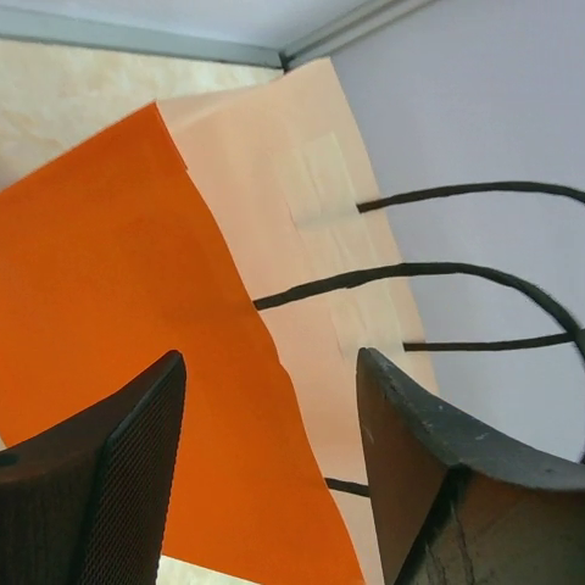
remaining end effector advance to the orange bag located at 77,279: 73 millimetres.
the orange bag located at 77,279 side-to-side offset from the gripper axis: Left: 86 millimetres.
